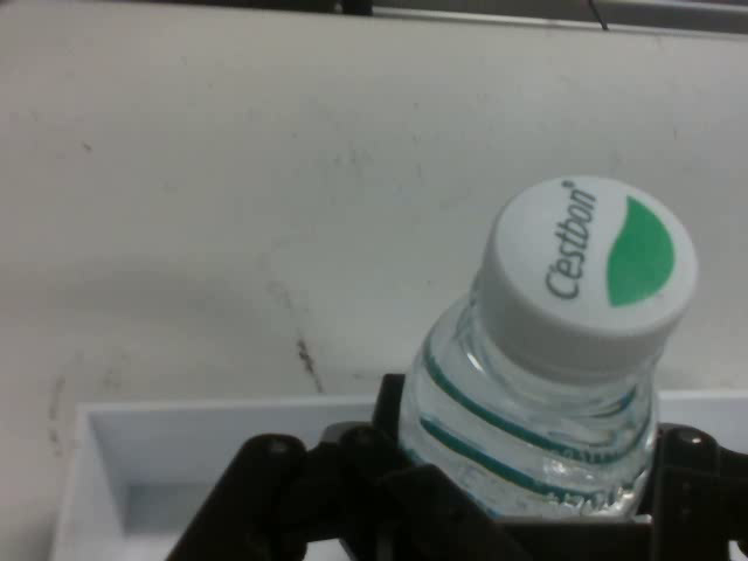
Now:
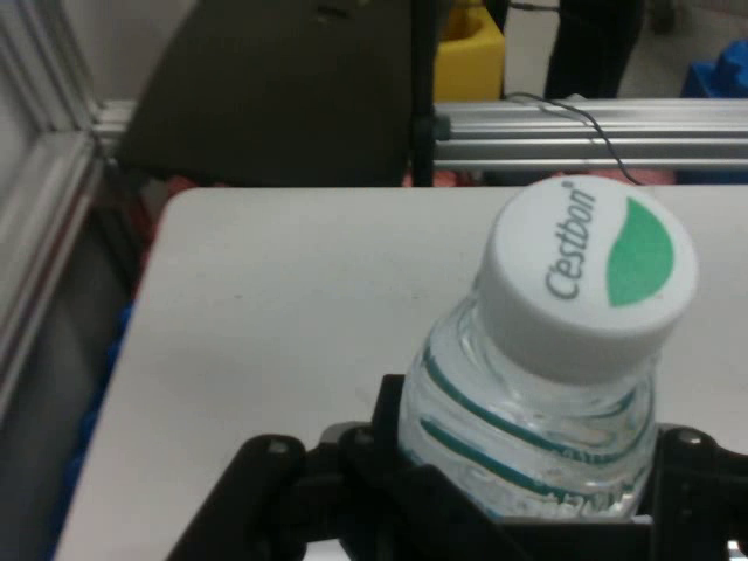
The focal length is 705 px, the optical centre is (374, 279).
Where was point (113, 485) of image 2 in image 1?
out of view
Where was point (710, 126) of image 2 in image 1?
out of view
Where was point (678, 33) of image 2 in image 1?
out of view
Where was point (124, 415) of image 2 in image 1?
out of view
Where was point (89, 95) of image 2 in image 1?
out of view
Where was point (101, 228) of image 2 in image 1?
out of view
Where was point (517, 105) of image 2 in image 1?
out of view
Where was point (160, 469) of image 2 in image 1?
out of view
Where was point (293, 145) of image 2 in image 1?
out of view
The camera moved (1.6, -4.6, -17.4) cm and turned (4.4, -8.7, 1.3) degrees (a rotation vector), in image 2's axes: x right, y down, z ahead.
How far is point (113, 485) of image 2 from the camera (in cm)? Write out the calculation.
In image 1: out of view, so can't triangulate
Estimated depth ≈ 45.8 cm
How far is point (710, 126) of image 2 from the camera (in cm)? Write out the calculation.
In image 1: out of view, so can't triangulate
Estimated depth ≈ 72.1 cm
